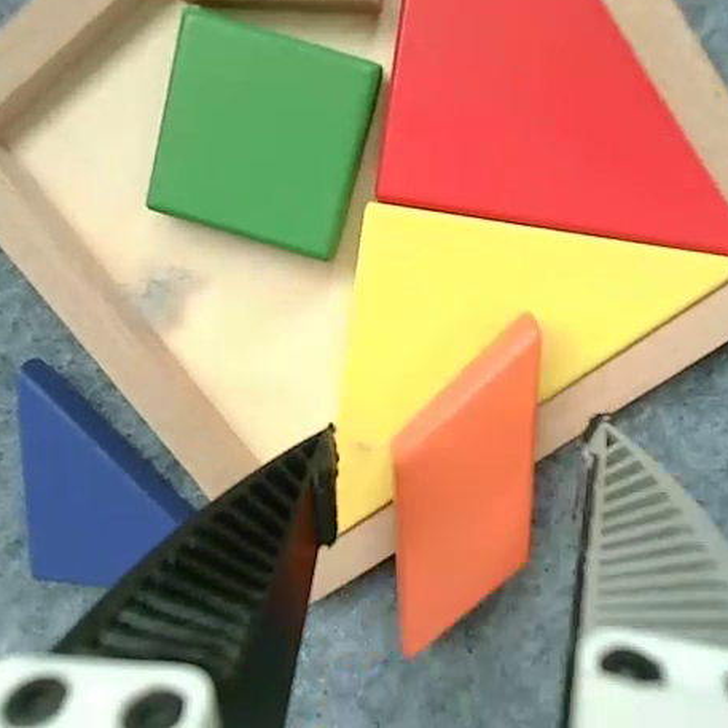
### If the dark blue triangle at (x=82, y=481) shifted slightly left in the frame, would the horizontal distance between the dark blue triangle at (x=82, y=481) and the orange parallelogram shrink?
no

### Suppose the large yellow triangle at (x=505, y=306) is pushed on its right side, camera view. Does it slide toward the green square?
yes

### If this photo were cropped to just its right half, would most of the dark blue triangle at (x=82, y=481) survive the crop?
no

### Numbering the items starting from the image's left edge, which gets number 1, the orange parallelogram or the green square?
the green square

